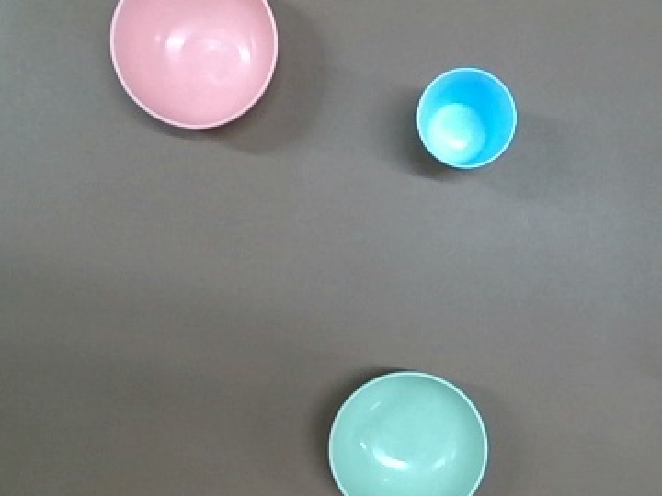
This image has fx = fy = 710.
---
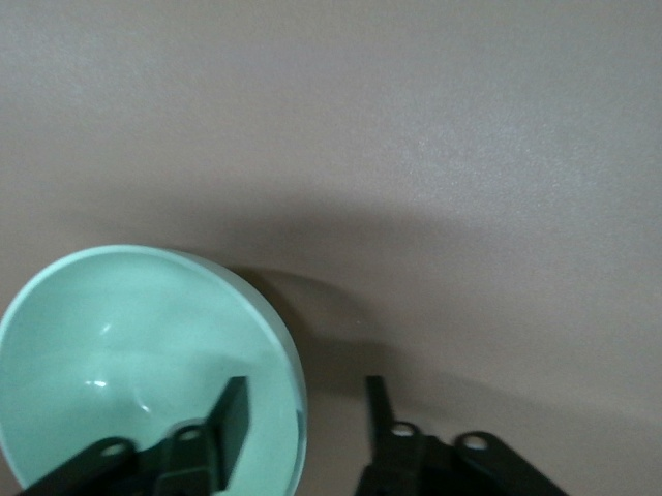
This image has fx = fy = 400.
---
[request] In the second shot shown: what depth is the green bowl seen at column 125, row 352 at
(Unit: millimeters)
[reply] 207 millimeters
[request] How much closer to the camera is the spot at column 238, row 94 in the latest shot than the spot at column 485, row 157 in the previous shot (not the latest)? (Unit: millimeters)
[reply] 410 millimeters
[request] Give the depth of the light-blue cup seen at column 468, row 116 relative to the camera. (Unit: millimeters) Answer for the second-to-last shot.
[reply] 619 millimeters
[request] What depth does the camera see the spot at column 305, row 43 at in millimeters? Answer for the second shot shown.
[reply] 181 millimeters
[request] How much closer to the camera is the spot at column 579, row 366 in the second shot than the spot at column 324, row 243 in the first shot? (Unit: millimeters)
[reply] 462 millimeters
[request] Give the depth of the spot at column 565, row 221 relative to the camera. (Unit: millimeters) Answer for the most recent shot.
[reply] 174 millimeters
